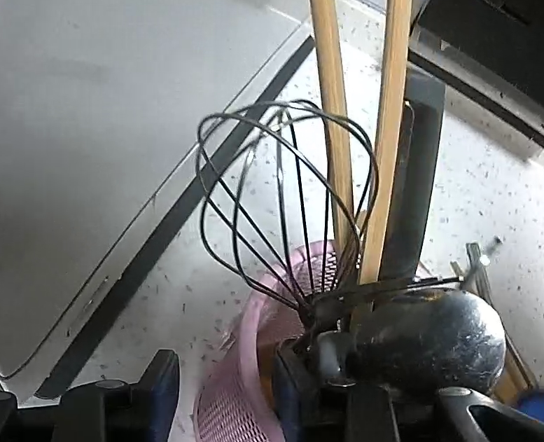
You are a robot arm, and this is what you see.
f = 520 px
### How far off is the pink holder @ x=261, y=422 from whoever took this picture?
133 millimetres

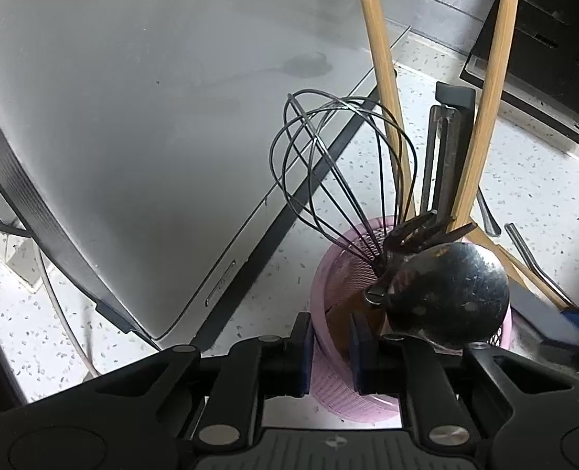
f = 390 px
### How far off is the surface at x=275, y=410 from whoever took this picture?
195 millimetres

